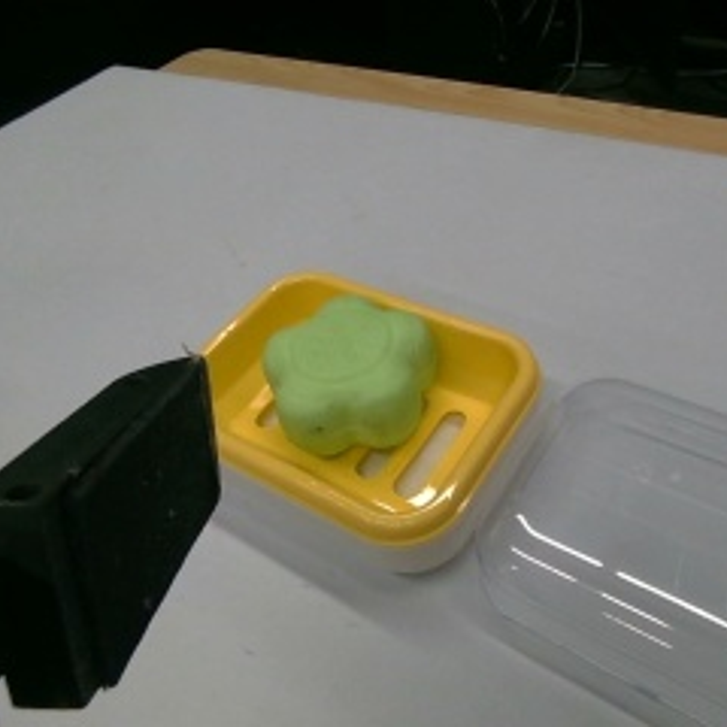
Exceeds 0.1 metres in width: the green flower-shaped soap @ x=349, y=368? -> no
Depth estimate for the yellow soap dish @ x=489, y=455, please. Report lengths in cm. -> 21.6 centimetres
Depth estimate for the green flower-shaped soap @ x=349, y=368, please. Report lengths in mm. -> 233 millimetres
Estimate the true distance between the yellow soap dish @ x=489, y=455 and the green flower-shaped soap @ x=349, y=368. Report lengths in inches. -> 2.3 inches
